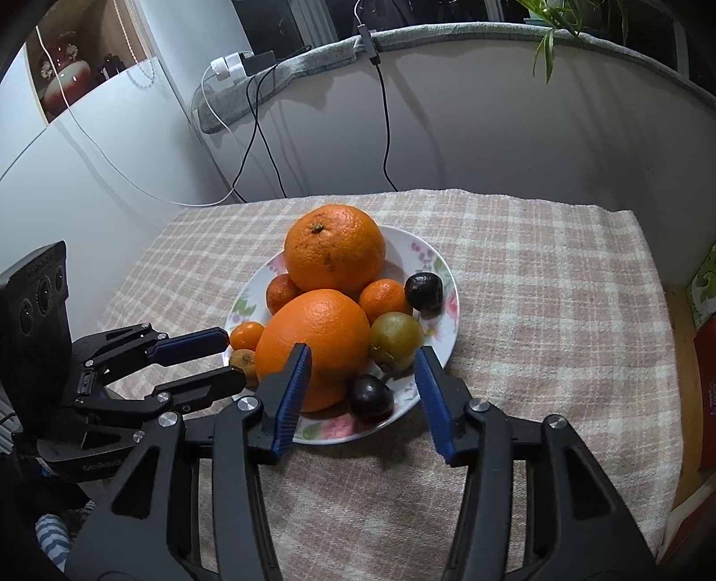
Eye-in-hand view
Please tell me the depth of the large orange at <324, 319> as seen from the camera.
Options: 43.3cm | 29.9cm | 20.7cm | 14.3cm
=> 14.3cm
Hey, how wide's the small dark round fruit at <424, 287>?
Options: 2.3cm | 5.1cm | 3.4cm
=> 2.3cm
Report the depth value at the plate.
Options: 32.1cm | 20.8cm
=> 20.8cm
